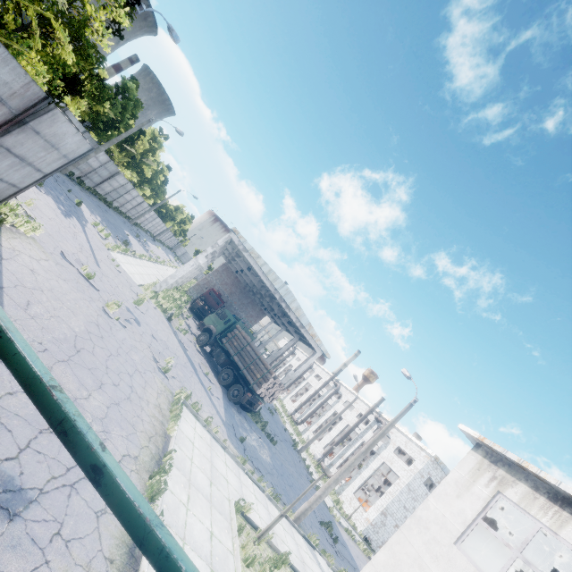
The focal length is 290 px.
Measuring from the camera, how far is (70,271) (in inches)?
452

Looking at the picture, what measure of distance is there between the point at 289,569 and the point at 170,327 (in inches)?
567

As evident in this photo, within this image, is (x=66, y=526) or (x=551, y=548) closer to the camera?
(x=66, y=526)

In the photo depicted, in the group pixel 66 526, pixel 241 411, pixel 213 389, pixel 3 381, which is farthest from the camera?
pixel 241 411

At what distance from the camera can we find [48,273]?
9.75m

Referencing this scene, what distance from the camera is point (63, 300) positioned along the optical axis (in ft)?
30.7

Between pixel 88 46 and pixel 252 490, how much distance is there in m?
17.5

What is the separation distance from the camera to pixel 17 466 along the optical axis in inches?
177

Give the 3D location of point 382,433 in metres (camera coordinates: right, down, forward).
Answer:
(5.16, 7.94, 15.36)

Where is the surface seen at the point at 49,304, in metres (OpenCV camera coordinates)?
(-7.03, 0.55, 8.51)

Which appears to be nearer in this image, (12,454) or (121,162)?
(12,454)

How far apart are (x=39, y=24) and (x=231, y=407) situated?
19.4 metres

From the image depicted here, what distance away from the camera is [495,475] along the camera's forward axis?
909cm

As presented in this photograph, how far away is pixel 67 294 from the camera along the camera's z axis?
9914mm

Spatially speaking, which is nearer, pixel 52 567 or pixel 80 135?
pixel 52 567

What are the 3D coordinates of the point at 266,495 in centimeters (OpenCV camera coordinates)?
(-89, 975, 1330)

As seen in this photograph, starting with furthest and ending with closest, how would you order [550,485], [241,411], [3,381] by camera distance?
[241,411]
[550,485]
[3,381]

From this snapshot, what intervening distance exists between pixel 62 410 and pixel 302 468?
3088 centimetres

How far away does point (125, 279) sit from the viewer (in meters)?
18.1

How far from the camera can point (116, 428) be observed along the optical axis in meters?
7.26

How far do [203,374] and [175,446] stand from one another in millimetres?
9779

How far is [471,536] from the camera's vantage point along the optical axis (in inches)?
396

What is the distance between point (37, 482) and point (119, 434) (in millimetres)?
2640
